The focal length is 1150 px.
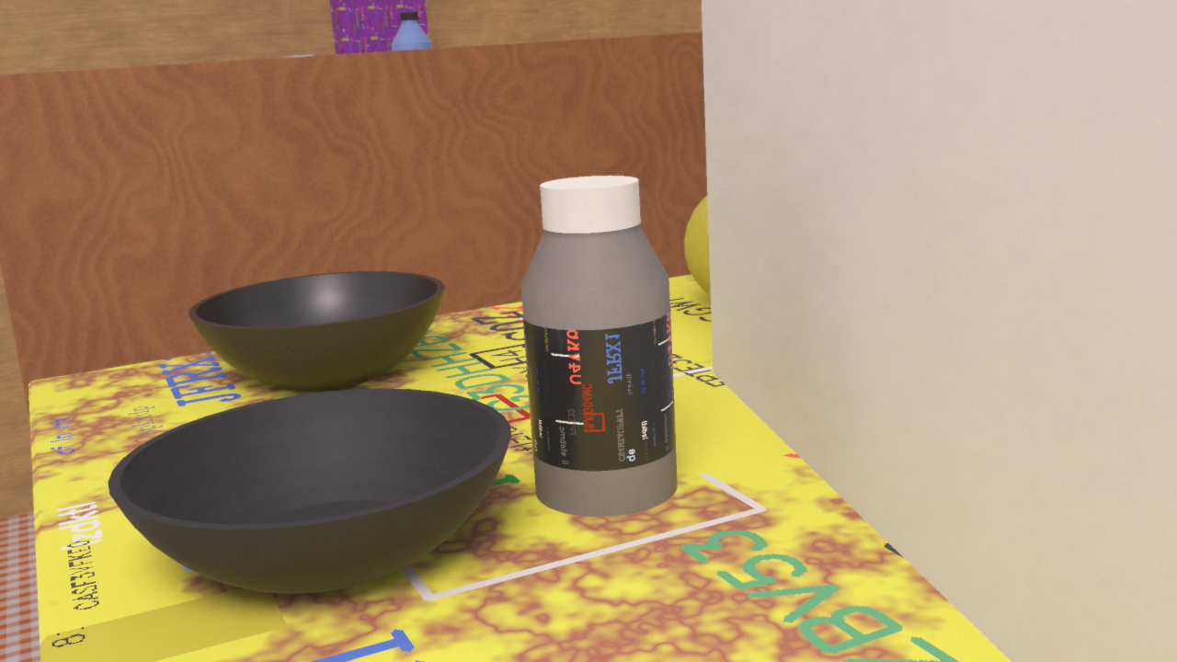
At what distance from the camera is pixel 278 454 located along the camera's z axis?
0.372 m

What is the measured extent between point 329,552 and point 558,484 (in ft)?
0.295

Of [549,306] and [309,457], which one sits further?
[309,457]

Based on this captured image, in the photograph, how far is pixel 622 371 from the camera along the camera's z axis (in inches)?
13.48

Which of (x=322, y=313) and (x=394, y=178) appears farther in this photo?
(x=394, y=178)

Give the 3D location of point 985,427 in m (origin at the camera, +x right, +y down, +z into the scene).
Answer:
(0.091, 0.022, 0.263)

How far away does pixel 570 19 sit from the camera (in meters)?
2.950

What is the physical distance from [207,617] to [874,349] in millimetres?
194

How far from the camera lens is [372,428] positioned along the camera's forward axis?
379 mm

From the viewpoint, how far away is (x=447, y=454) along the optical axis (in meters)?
0.364

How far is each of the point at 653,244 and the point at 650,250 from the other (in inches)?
23.31

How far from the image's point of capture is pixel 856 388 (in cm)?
33.6

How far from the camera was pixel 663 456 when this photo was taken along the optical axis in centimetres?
35.8

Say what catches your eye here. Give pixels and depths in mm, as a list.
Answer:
- bottle [599,353]: 340 mm

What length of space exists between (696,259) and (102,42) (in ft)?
7.205

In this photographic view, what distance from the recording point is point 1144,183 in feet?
0.653

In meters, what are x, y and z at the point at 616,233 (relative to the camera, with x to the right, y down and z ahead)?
(0.008, -0.029, 0.342)
